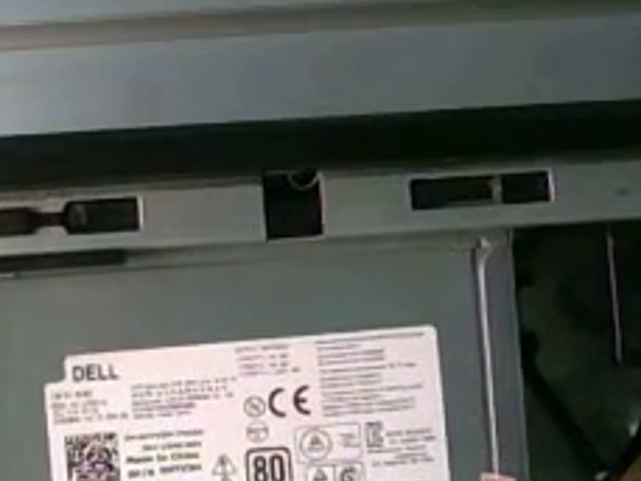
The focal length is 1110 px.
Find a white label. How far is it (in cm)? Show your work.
Location: (261, 448)
Opposite edges: (50, 467), (443, 435)
Apparent size = √((443 − 50)² + (467 − 435)²) = 394 px
Physical size ≈ 7.7 cm
Distance = focal length × physical size / apparent size = 1110 × 7.7 / 394 = 21.7 cm
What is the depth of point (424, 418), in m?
0.22
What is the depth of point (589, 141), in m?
0.21
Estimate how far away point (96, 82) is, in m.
0.38
